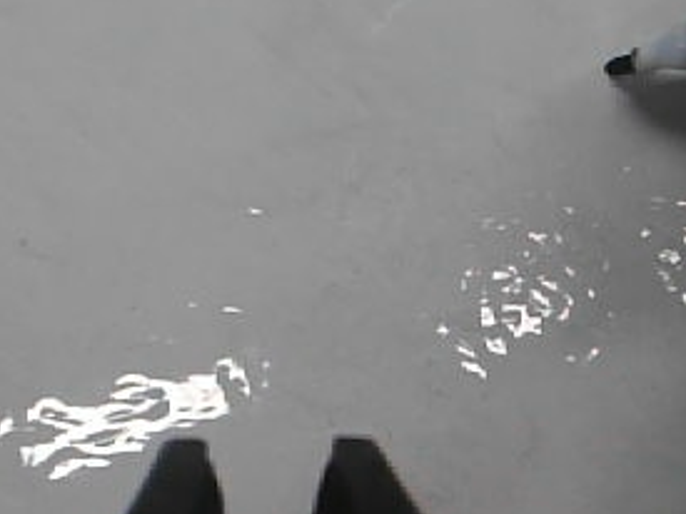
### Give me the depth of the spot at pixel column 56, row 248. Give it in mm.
266 mm

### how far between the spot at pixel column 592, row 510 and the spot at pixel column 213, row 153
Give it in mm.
136 mm

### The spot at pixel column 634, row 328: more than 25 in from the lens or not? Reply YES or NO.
NO

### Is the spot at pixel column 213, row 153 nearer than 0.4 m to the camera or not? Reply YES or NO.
YES

